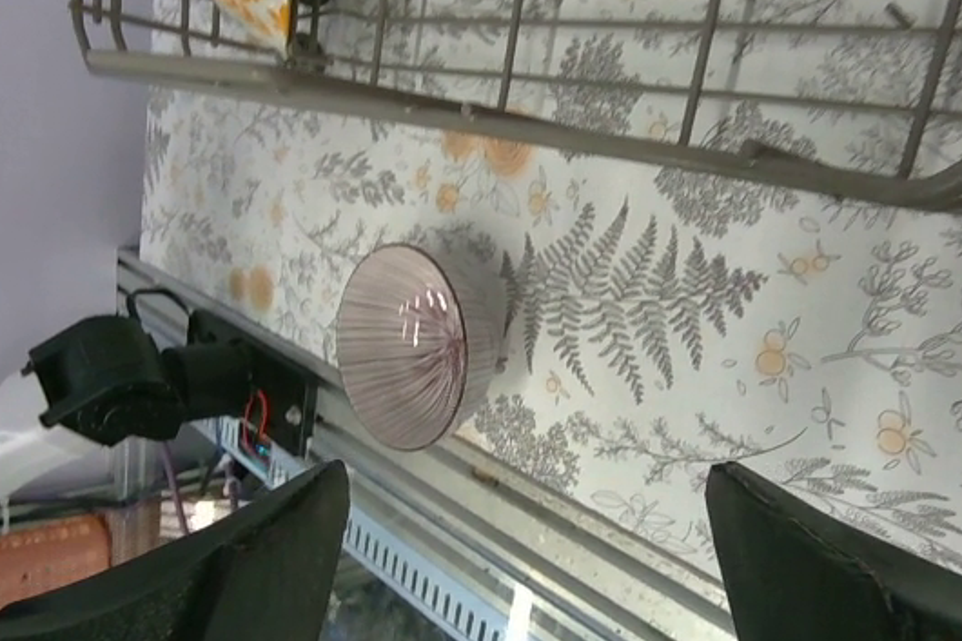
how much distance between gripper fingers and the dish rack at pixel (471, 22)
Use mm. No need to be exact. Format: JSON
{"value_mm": 336}
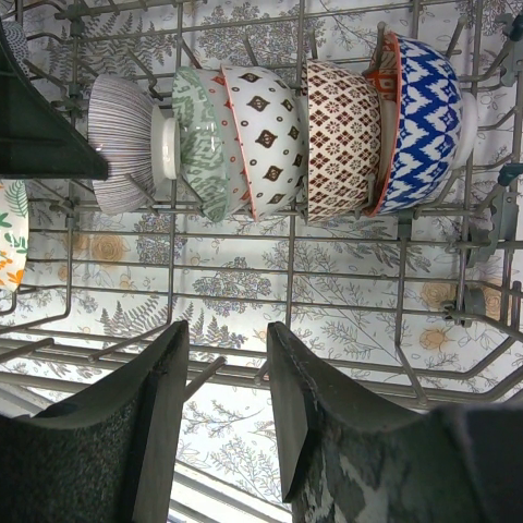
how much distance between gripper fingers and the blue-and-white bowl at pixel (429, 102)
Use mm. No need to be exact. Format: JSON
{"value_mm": 174}
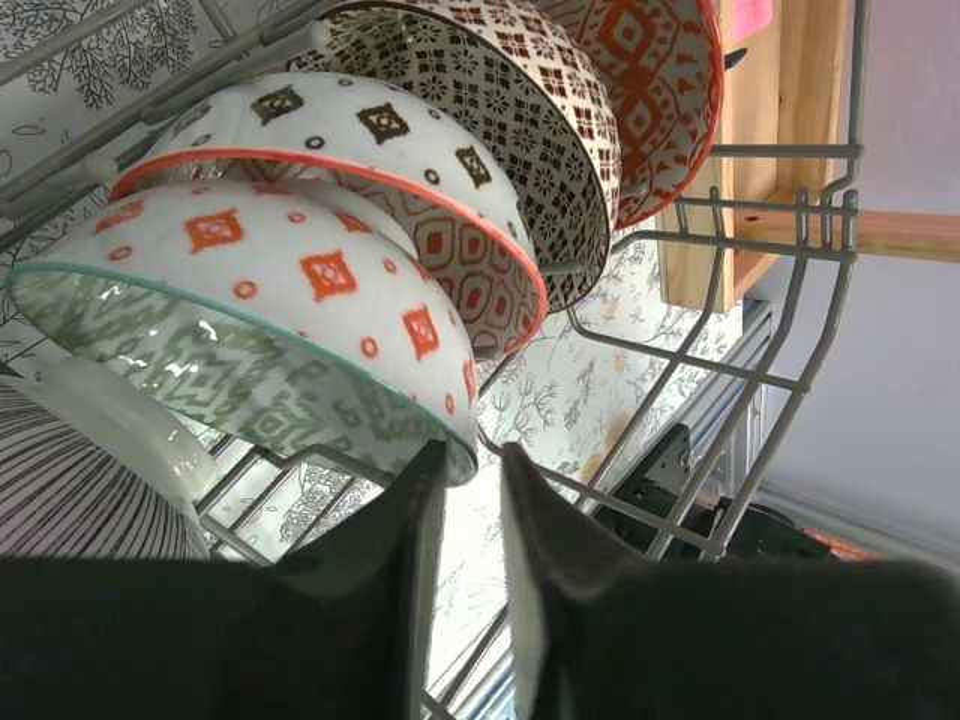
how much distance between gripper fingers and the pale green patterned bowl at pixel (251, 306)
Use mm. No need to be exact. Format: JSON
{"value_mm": 67}
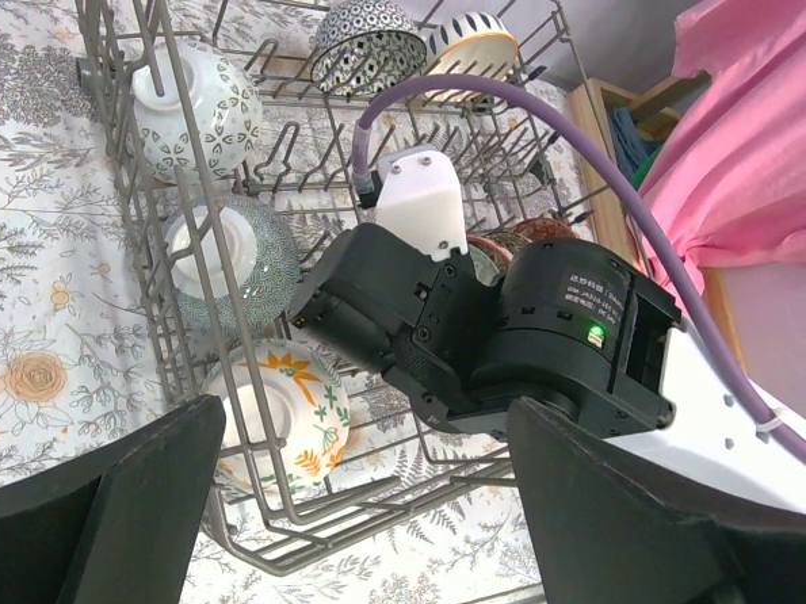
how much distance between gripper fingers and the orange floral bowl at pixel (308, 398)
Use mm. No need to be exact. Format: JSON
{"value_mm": 229}
